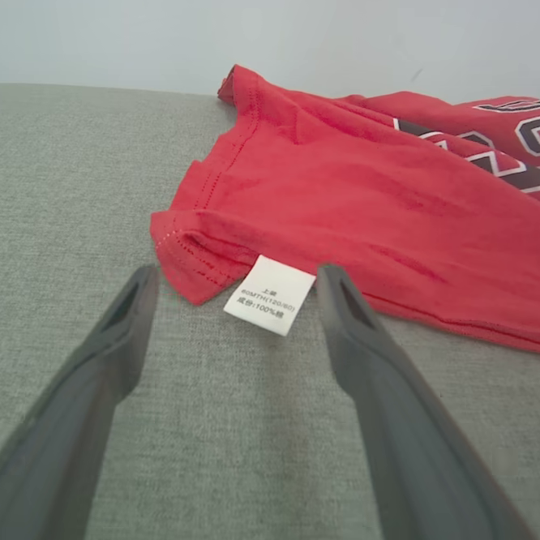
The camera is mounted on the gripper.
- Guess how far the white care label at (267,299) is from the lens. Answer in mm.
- Roughly 156 millimeters.
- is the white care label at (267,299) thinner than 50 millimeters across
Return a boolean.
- true
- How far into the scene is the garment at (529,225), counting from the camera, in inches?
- Approximately 7.8 inches.
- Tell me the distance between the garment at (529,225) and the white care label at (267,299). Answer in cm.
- Roughly 14.8 centimeters in a straight line.
